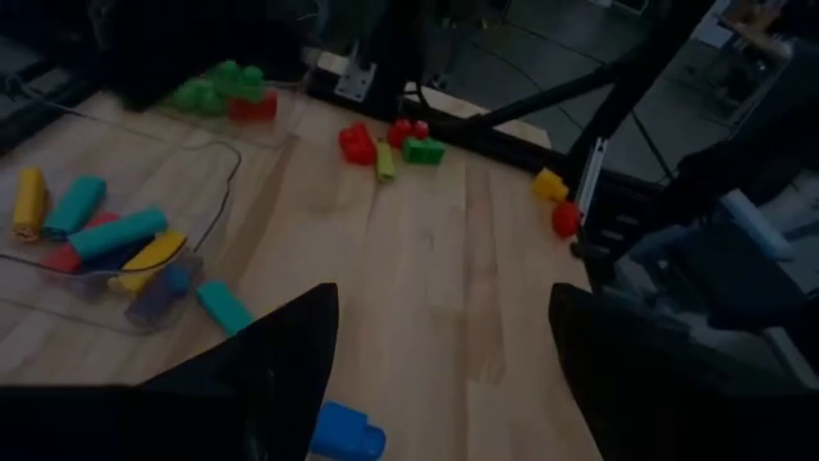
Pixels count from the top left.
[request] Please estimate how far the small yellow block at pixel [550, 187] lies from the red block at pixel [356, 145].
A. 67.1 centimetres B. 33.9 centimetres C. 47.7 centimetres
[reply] B
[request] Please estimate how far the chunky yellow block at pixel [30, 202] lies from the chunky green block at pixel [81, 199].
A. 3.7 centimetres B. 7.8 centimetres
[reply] A
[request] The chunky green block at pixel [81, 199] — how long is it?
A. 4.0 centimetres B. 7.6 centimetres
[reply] B
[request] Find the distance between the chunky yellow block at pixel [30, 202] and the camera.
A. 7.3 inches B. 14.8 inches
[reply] B
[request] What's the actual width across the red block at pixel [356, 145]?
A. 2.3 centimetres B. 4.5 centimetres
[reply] B
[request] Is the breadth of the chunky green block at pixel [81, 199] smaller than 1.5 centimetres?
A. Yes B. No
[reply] B
